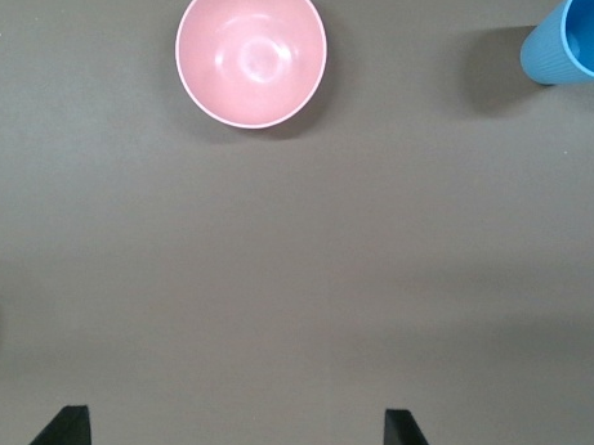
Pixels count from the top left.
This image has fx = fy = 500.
The z-distance from the camera to the spot at pixel 540,206 is 50.9 centimeters.
Measured point to point, the spot at pixel 469,77 and the spot at pixel 79,44 are 39.2 centimeters apart.
The estimated depth of the spot at pixel 469,77 from the camera is 49.8 centimeters.
Measured from the camera, the spot at pixel 79,44 is 50.2 centimeters away.
Seen from the camera, the spot at pixel 334,241 lies at a depth of 51.7 centimeters.
In this image, the depth of the spot at pixel 498,364 is roughly 52.7 centimeters.
